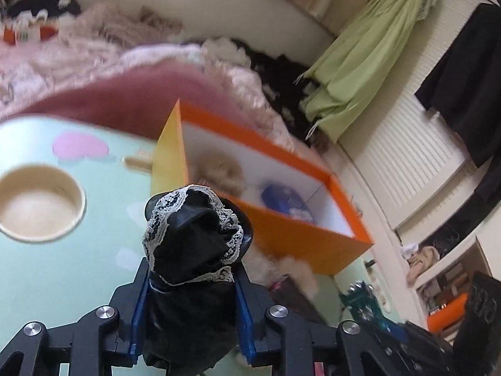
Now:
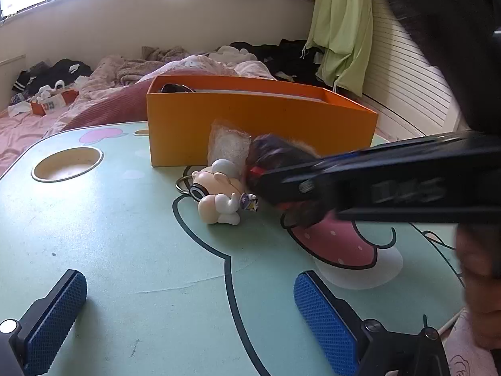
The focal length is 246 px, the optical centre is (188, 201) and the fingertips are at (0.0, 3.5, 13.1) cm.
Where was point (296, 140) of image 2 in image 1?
[297, 258]
